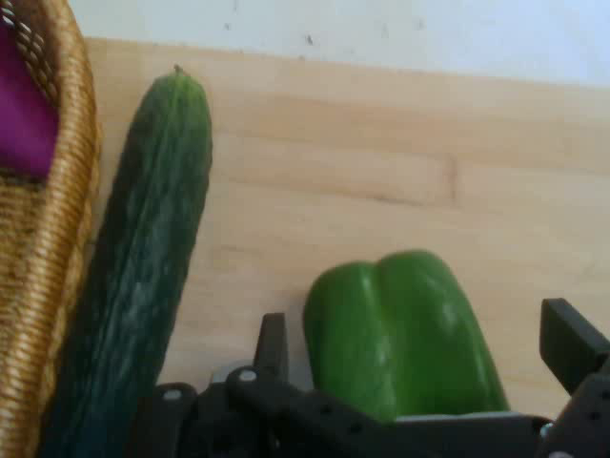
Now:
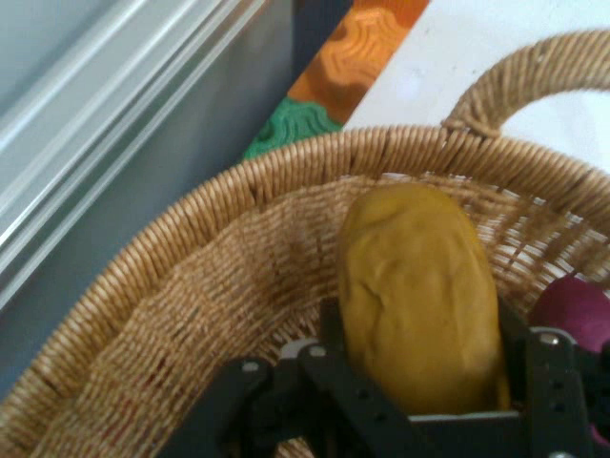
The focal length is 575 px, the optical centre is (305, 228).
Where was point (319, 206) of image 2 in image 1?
out of view
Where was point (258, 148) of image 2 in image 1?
out of view
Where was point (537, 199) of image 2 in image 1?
out of view
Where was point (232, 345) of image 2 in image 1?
out of view
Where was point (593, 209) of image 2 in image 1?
out of view
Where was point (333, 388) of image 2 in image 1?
on the gripper
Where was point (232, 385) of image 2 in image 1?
on the gripper
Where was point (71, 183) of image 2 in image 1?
out of view
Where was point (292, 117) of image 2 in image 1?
out of view
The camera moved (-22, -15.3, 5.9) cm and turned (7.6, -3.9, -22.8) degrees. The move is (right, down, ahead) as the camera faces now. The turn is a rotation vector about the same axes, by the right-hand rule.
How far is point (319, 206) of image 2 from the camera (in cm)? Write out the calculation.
Same point in image 1: out of view, so can't triangulate
Depth ≈ 24.4 cm
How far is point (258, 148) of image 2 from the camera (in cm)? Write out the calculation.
Same point in image 1: out of view, so can't triangulate
Depth ≈ 63.2 cm
